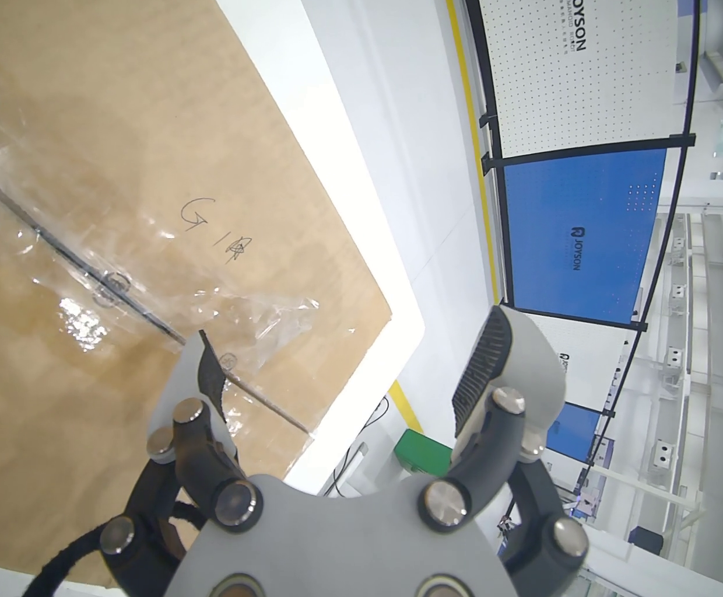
dist pixel <356, 287> to pixel <615, 548>? Report lengths in inches. Leave out the unit.
229.9
Camera-wise, pixel <72, 273> or pixel <356, 287>, which is closer?
pixel <72, 273>
please estimate depth for pixel <553, 345>
Report lengths in inches. Leave out the unit.
116.5
Does pixel <336, 352> sit beyond the 4 in mark from the camera? Yes or no?
Yes.
Report the point-to-point distance between pixel <134, 31> and pixel <72, 273>. Report lengths in inches. Leave out the unit.
4.0
Pixel <374, 203> — depth? Report lengths in inches. Leave out the unit.
17.2
How far does pixel <553, 345> sit from pixel <374, 203>? Report lengths in inches. Leave out the unit.
129.5
